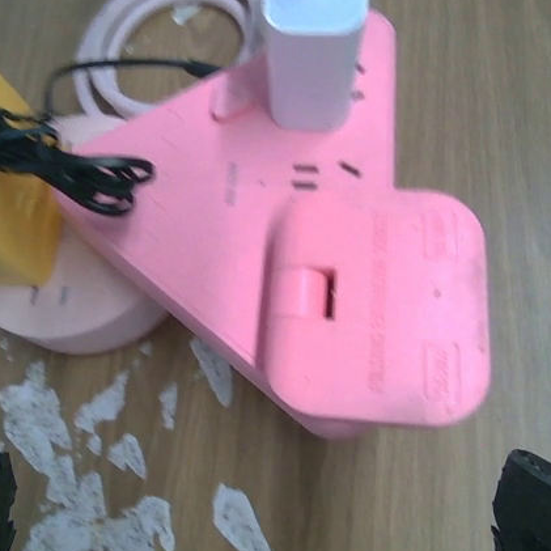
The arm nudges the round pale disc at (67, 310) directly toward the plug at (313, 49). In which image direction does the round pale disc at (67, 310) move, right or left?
Right.
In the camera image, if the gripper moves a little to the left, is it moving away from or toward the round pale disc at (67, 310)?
Toward.
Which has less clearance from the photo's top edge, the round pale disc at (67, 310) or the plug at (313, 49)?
The plug.
